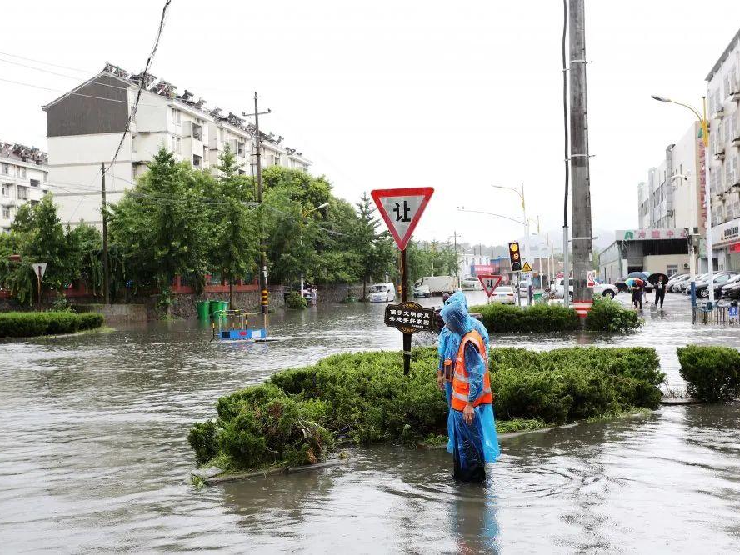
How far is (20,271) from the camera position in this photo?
38.0 meters

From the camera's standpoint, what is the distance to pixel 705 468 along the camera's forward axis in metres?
7.06

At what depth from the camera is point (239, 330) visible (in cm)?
2479

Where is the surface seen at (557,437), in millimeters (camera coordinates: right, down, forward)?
(1887, 1612, 8397)

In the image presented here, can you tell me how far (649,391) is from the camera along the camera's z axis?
9.87 metres

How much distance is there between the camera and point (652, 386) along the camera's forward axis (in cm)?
997

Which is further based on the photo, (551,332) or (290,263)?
(290,263)

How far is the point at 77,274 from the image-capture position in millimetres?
39708

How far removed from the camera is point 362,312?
154 ft

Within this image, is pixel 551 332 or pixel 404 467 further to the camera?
pixel 551 332

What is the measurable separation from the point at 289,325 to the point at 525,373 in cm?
2542

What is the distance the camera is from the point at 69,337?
1099 inches

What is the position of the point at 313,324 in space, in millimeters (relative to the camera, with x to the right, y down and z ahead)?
(-2336, 1954, 34493)

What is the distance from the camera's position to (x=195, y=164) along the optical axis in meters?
72.7

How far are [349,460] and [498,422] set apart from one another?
1895mm

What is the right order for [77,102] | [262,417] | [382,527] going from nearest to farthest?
[382,527] → [262,417] → [77,102]

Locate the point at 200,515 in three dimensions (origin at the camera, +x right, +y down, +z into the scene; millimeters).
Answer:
(-1209, 1697, 5912)

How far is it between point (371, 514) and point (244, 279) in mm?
48555

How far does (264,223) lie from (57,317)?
2019 centimetres

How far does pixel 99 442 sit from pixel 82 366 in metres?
9.52

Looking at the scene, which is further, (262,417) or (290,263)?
(290,263)

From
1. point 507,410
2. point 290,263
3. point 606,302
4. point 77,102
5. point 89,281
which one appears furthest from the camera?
point 77,102

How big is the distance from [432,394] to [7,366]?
1346 cm
